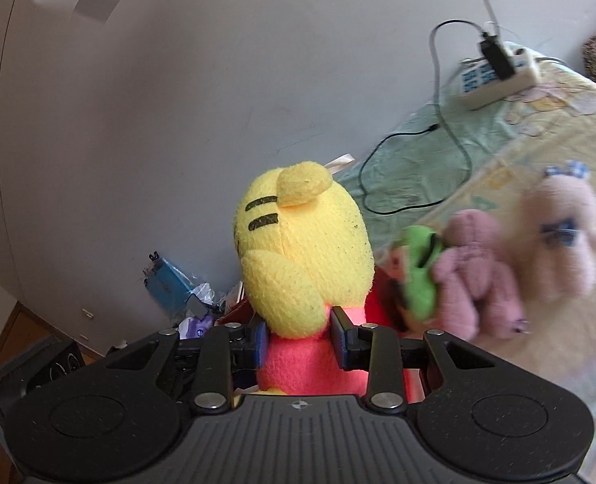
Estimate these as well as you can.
Please tell me whether the surface at column 256, row 4 or the surface at column 383, row 364 is farther from the camera.
The surface at column 256, row 4.
Next, the distance between the surface at column 60, row 279 and the surface at column 256, row 4.
163.3 cm.
Can you tell me whether the surface at column 94, row 203 or the surface at column 437, row 378 is closer to the camera?
The surface at column 437, row 378.
What's the spatial distance between the surface at column 490, row 160 and the surface at column 94, row 203?
112.4 cm.
Using depth, how far is the surface at column 383, row 364 from the surface at column 441, row 191?
41.1 cm.
What's the range from the camera to the surface at column 490, row 160?
35.3 cm.
